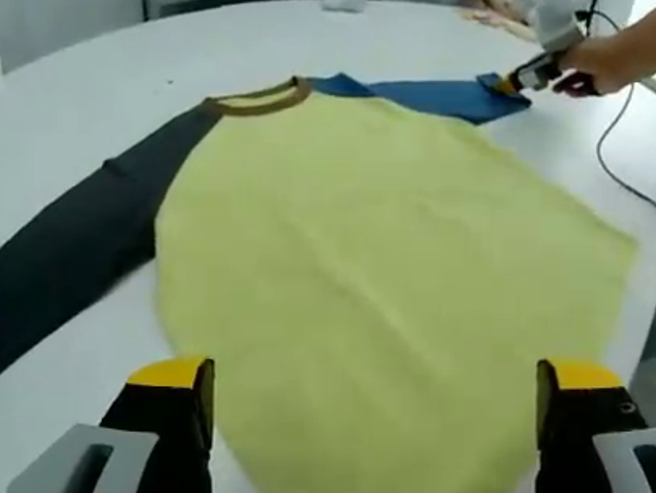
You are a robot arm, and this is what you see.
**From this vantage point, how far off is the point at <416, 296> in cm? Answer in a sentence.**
The image puts the point at <416, 296> at a depth of 21.0 cm.

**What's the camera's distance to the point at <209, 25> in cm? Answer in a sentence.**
The depth of the point at <209, 25> is 66.0 cm.

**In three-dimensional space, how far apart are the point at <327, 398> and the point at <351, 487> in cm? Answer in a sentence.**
A straight line from the point at <327, 398> to the point at <351, 487> would be 4.9 cm long.

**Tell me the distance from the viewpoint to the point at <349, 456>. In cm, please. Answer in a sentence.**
The z-distance from the camera to the point at <349, 456> is 14.5 cm.

